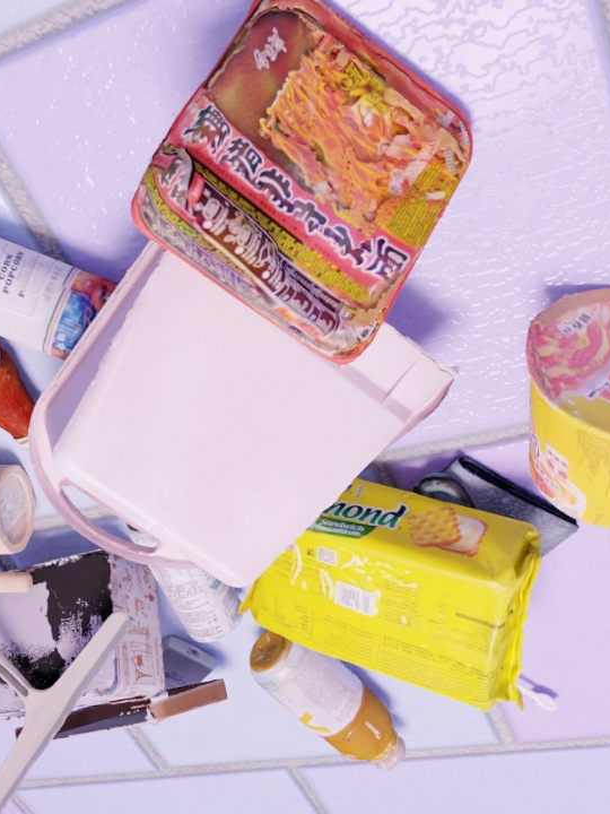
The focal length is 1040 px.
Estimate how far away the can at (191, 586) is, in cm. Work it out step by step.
Edges: (128, 532), (241, 603)
True span parallel to the image plane ~ 11.8 cm
Apparent span = sqrt((241 - 128)**2 + (603 - 532)**2) = 133 px
Depth = focal length * true span / apparent span = 1040 * 11.8 / 133 = 92.3 cm
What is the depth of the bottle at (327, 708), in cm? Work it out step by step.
Edges: (260, 637), (400, 761)
True span parallel to the image plane ~ 18.0 cm
Apparent span = sqrt((400 - 260)**2 + (761 - 637)**2) = 187 px
Depth = focal length * true span / apparent span = 1040 * 18.0 / 187 = 100.1 cm
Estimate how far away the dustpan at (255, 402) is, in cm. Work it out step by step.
Edges: (391, 325), (214, 576)
True span parallel to the image plane ~ 21.9 cm
Apparent span = sqrt((391 - 214)**2 + (576 - 325)**2) = 307 px
Depth = focal length * true span / apparent span = 1040 * 21.9 / 307 = 74.2 cm
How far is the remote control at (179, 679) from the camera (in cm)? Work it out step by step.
Edges: (188, 641), (150, 721)
True span parallel to the image plane ~ 9.2 cm
Apparent span = sqrt((188 - 150)**2 + (721 - 641)**2) = 89 px
Depth = focal length * true span / apparent span = 1040 * 9.2 / 89 = 107.5 cm
